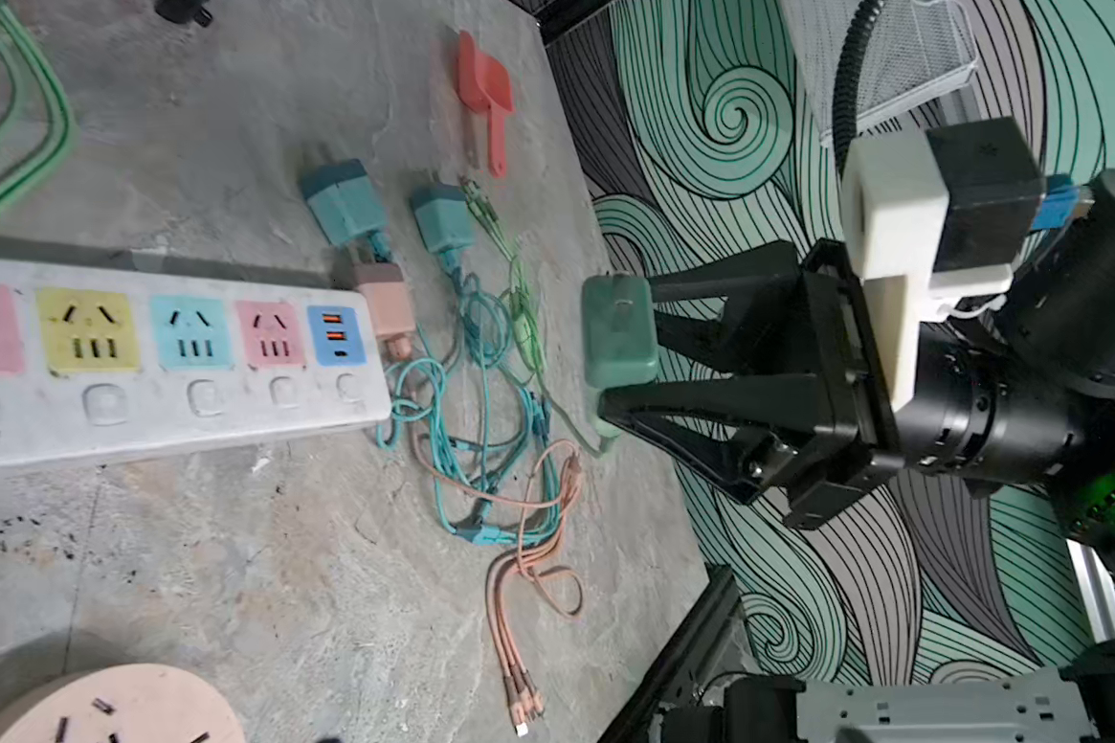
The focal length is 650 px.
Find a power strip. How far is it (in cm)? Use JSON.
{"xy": [73, 363], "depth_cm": 26.4}
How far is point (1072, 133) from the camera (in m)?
0.651
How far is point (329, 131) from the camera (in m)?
0.463
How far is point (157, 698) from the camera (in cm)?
26.0
